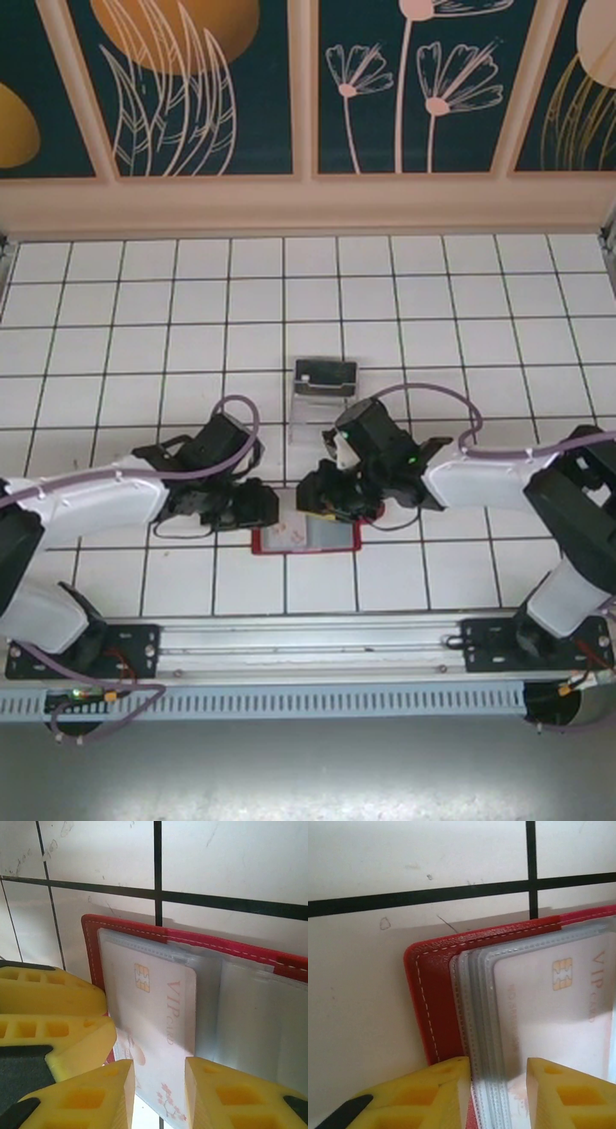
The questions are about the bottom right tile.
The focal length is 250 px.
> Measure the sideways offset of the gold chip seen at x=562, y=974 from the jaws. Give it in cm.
Right 2.3 centimeters
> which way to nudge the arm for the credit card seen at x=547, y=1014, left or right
Right
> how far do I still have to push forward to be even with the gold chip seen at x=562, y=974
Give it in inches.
Roughly 0.6 inches
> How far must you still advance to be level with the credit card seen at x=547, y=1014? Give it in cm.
Roughly 1.1 centimeters
